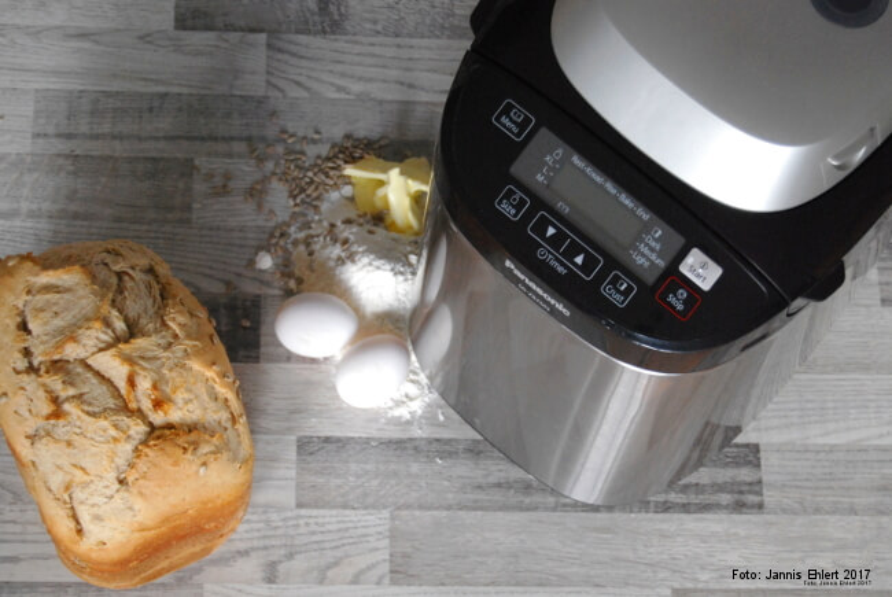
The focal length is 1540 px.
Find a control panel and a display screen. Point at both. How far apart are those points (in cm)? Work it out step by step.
Control panel: at (589, 223), depth ~ 85.6 cm
Display screen: at (597, 206), depth ~ 85.5 cm
Difference across the image ~ 1.0 cm
Depth difference = 85.6 - 85.5 = 0.1 cm
Total distance = sqrt(difference across the image**2 + depth difference**2) = sqrt(1.0**2 + 0.1**2) = 1.0 cm
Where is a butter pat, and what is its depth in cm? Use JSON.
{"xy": [393, 191], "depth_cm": 113.0}
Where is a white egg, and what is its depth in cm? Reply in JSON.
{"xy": [316, 324], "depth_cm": 107.6}
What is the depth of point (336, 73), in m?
1.190
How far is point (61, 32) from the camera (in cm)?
118.3
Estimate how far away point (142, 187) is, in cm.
115.7
